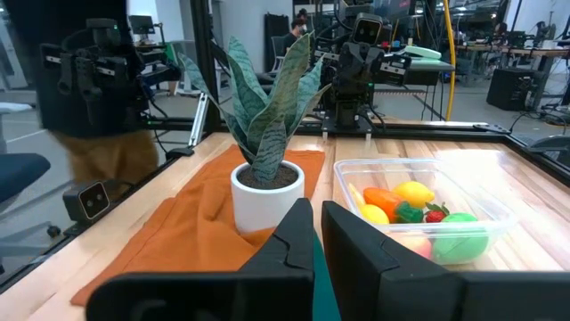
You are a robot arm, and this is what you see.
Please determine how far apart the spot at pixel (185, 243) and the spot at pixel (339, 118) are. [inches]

about 20.1 in

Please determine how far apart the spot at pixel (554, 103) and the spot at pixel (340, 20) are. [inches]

about 169.6 in

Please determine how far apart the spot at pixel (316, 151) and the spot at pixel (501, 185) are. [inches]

about 13.5 in

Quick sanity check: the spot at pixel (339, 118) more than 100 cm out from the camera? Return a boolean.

false

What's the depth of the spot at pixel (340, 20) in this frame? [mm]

about 601 mm

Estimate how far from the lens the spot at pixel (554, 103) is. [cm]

about 348.8 cm

